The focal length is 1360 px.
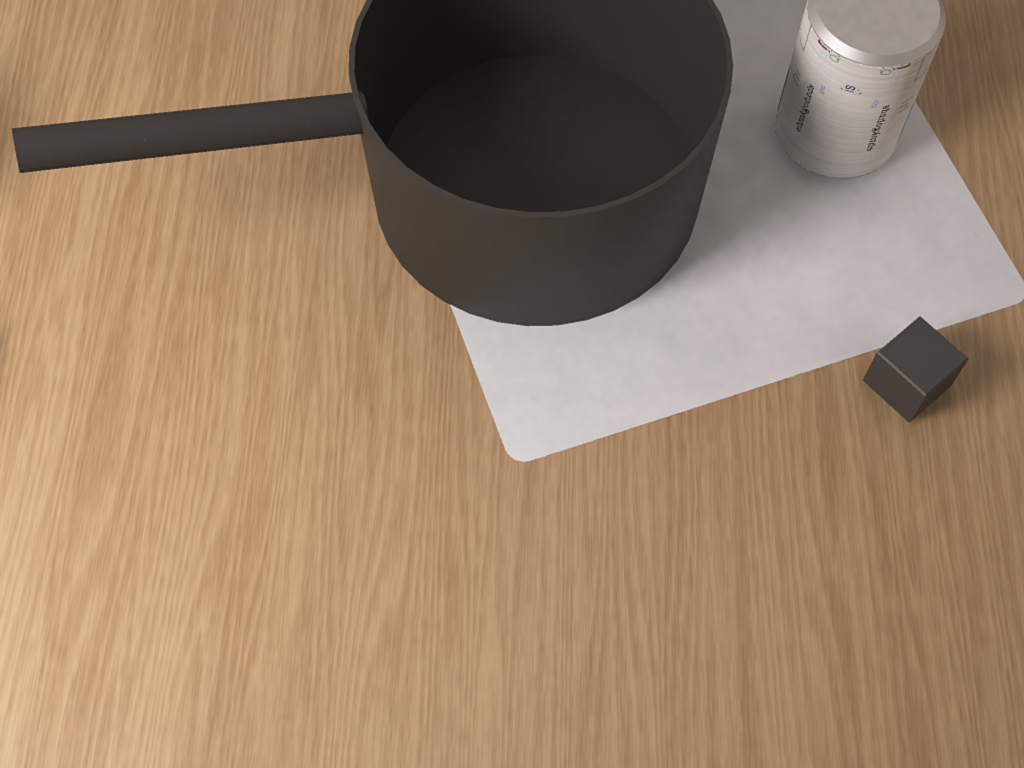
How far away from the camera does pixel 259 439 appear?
73.7cm

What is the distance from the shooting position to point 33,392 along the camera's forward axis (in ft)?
2.46

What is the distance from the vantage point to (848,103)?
74.7cm

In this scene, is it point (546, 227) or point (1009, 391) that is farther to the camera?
point (1009, 391)

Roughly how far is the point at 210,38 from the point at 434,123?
0.524 ft

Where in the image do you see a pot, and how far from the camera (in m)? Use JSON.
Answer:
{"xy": [494, 142], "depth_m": 0.819}

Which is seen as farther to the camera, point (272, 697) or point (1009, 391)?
point (1009, 391)

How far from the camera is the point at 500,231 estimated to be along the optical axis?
67.9 centimetres

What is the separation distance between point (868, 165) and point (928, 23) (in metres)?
0.10

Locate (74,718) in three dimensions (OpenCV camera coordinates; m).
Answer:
(-0.215, 0.165, 0.670)

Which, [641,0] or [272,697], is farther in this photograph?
[641,0]

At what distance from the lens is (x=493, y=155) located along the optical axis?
2.675ft

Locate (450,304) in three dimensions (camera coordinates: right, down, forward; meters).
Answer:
(-0.035, -0.045, 0.773)

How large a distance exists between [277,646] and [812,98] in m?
0.42

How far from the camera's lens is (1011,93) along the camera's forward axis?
84.2cm

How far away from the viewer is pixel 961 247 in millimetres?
791

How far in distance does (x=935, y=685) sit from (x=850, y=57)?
326 mm

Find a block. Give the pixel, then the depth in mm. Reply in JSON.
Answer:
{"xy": [914, 369], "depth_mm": 717}

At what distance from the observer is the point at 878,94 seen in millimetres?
738
